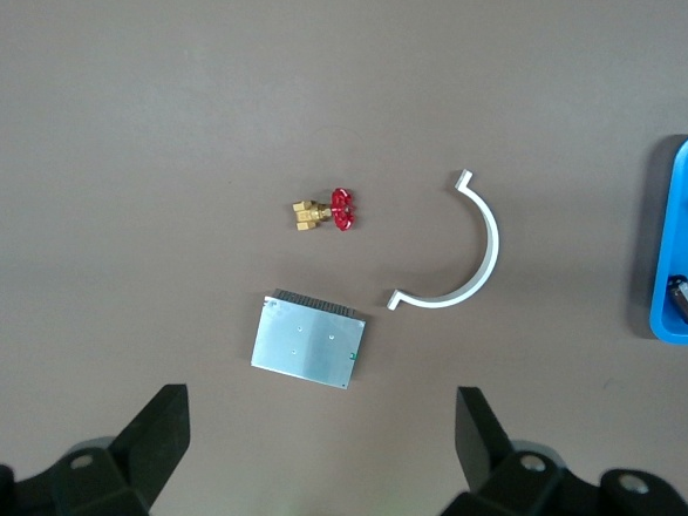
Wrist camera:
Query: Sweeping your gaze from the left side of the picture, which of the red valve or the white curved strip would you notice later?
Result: the white curved strip
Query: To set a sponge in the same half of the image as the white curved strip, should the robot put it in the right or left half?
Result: right
